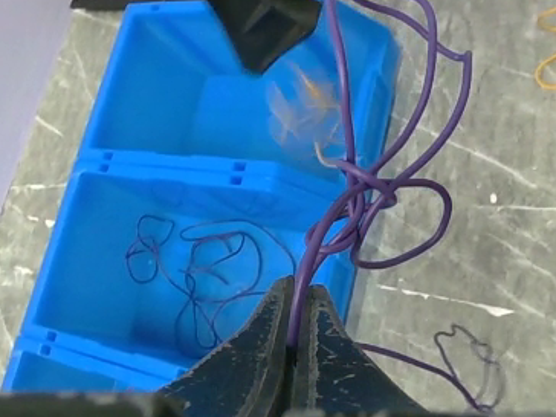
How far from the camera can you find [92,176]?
0.53 m

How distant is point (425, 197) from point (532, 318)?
12.7 cm

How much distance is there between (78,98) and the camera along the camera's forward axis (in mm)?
734

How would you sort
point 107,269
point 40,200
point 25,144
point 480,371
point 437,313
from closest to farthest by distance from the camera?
point 480,371, point 437,313, point 107,269, point 40,200, point 25,144

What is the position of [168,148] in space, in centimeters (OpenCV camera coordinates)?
(-10.6, -5.8, 60.3)

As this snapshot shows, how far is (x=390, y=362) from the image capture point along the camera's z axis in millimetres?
454

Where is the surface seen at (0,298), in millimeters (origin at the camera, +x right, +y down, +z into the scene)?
(-310, 102, 693)

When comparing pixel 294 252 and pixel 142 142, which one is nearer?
pixel 294 252

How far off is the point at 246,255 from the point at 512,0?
1.048 ft

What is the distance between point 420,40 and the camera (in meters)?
0.53

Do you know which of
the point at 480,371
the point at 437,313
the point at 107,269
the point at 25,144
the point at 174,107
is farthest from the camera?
the point at 25,144

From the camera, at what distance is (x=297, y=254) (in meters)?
0.52

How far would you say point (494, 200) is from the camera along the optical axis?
45.3cm

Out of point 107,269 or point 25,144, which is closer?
point 107,269

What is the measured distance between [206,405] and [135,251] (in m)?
0.52

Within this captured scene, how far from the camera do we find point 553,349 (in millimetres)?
400

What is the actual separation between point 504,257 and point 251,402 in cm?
39.9

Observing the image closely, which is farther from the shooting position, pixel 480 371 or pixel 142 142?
pixel 142 142

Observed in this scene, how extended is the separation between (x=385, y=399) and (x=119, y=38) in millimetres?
528

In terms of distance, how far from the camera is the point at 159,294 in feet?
1.90

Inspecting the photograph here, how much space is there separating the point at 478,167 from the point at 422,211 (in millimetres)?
57

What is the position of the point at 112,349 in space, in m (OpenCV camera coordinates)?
(-0.121, 0.104, 0.447)

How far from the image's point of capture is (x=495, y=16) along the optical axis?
0.50m
